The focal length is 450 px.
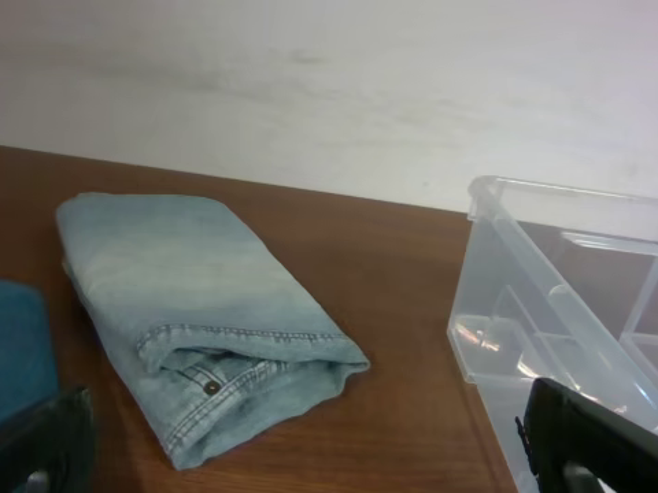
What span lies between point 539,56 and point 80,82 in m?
0.573

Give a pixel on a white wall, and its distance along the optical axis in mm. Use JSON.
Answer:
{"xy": [352, 82], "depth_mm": 558}

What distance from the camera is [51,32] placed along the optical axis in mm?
527

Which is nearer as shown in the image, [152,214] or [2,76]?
[152,214]

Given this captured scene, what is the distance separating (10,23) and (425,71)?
20.07 inches

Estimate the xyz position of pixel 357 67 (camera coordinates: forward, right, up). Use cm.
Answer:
(54.9, 3.4, 22.0)

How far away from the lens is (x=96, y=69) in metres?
0.548

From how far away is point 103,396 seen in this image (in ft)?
0.929

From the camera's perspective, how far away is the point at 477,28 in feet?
1.729

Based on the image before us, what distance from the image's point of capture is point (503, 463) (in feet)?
0.962

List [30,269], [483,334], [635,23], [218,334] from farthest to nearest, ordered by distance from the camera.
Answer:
[635,23] > [30,269] > [483,334] > [218,334]

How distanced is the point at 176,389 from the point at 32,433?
0.202 meters

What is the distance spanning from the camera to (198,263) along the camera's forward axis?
356mm

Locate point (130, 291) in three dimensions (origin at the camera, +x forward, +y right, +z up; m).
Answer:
(0.294, -0.133, -0.030)

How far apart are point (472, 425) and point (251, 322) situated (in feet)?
0.562

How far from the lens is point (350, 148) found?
59.9 centimetres

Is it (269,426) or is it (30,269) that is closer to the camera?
(269,426)

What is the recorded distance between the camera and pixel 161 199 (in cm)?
41.5
